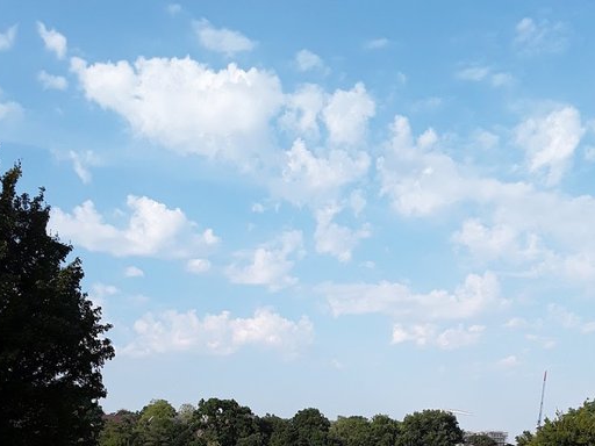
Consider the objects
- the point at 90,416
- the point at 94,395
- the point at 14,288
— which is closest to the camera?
the point at 14,288

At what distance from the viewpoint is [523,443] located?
78566 mm

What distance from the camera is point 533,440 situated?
2854 inches

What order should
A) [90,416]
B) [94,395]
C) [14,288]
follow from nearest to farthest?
1. [14,288]
2. [94,395]
3. [90,416]

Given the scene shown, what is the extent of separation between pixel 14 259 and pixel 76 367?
484cm

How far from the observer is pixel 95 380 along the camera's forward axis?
30274 mm

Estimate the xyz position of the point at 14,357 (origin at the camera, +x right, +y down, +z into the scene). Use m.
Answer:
(-8.19, 3.89, 22.82)

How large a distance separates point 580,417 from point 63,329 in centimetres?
5806

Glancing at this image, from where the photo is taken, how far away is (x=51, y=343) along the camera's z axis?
986 inches

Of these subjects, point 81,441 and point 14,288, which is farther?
point 81,441

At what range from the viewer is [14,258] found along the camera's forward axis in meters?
27.0

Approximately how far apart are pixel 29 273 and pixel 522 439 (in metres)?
64.5

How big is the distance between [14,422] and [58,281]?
4.79m

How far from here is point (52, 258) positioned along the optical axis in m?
28.8

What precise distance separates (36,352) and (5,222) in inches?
173

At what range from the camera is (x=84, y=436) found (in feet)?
98.9

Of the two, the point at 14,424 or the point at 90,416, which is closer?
the point at 14,424

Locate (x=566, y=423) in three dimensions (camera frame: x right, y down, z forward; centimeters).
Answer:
(2399, 1788, 7045)

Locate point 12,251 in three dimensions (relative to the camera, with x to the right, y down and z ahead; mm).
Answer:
(-9810, 979, 27112)

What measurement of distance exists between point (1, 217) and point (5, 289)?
10.2 ft

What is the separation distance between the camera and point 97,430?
3137 cm

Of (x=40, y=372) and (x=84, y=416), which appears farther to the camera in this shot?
(x=84, y=416)

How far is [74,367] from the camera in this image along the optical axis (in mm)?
28992
